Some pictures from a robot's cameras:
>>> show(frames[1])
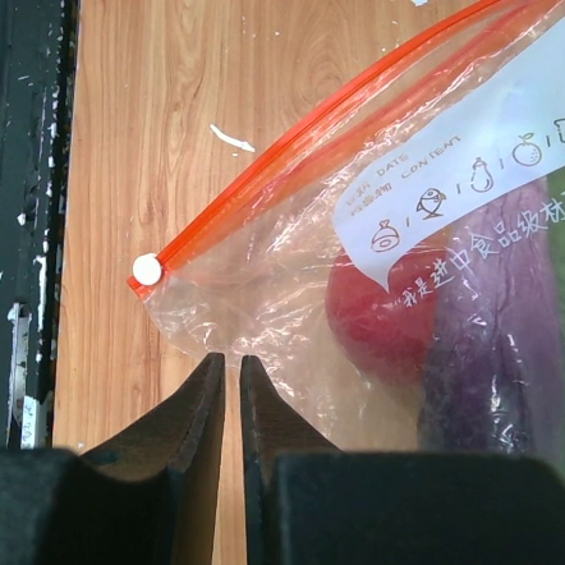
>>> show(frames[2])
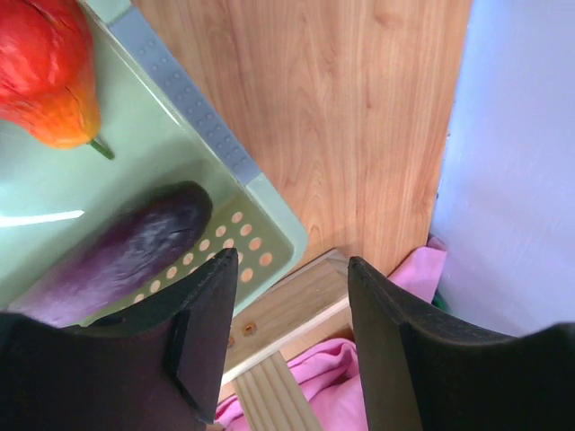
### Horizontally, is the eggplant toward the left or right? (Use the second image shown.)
left

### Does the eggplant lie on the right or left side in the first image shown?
right

